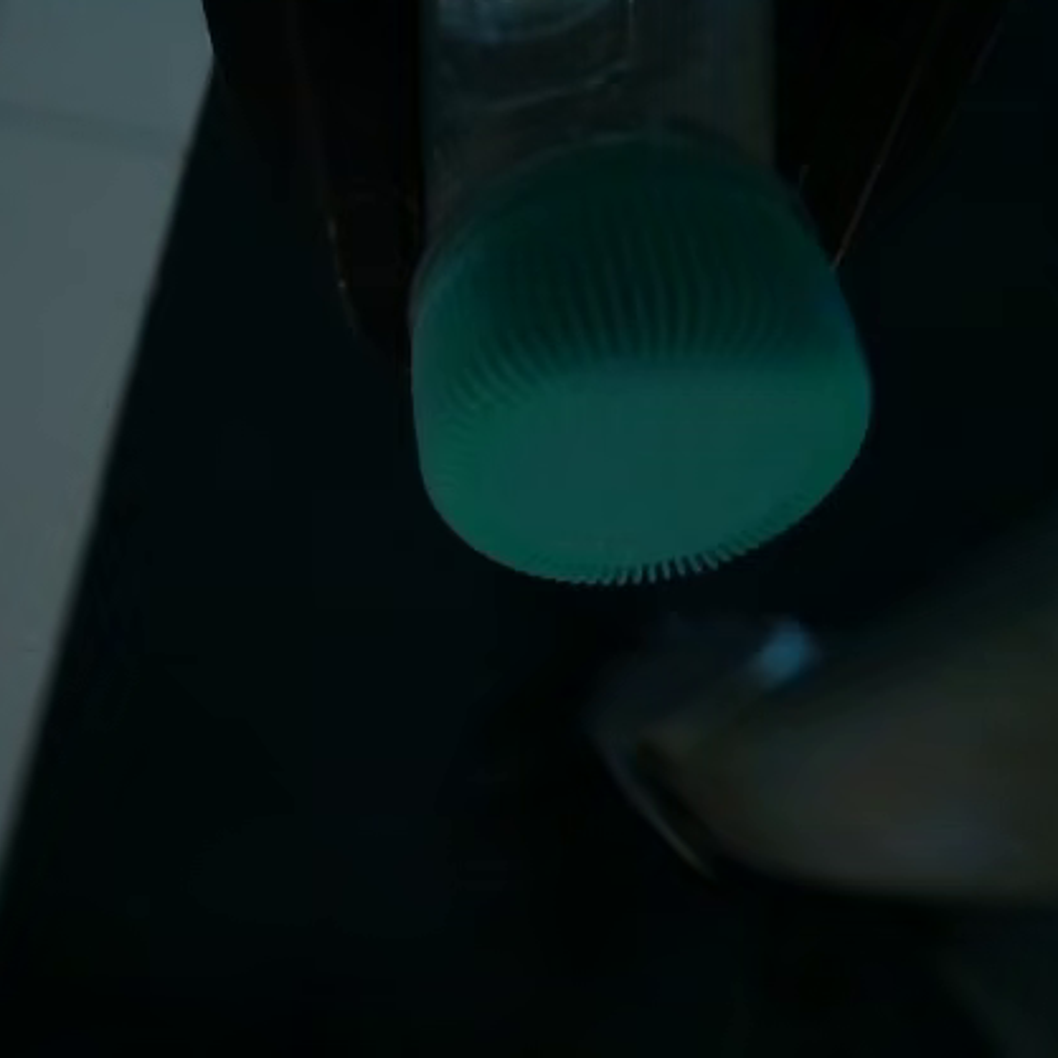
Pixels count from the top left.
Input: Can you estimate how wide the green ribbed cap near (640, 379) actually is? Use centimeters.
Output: roughly 3.0 centimeters
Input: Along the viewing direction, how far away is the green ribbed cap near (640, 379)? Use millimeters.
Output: Roughly 64 millimeters from the viewpoint.
